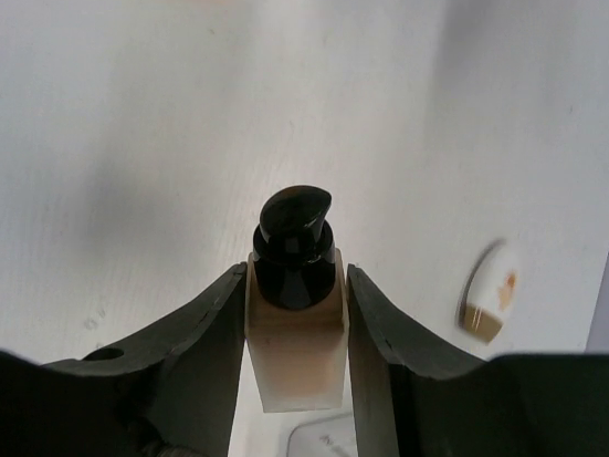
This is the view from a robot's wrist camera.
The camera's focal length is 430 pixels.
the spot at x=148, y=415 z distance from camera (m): 0.06
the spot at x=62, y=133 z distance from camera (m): 0.22
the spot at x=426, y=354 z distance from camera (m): 0.08
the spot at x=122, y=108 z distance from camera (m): 0.23
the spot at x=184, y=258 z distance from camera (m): 0.26
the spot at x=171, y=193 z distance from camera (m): 0.25
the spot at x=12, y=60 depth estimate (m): 0.21
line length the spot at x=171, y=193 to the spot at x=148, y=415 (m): 0.21
